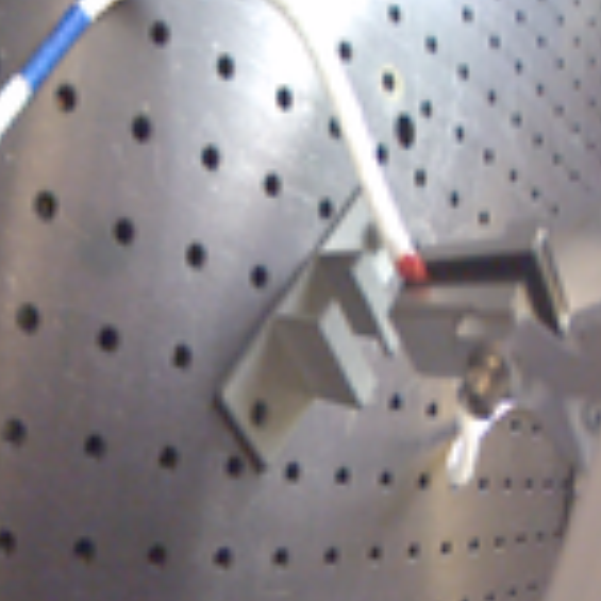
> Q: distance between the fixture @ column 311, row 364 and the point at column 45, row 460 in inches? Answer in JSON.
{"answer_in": 3.4}
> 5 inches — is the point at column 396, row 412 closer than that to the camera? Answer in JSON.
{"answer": false}
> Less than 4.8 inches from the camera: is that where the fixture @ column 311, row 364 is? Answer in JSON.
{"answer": false}
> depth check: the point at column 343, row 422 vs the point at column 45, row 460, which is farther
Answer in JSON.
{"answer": "point at column 343, row 422"}
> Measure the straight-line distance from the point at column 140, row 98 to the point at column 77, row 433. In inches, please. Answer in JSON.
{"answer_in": 3.1}
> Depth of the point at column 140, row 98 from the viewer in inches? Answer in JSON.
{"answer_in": 6.4}
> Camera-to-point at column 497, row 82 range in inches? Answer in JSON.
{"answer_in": 10.8}
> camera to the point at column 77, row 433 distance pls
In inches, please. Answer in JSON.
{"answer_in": 6.0}
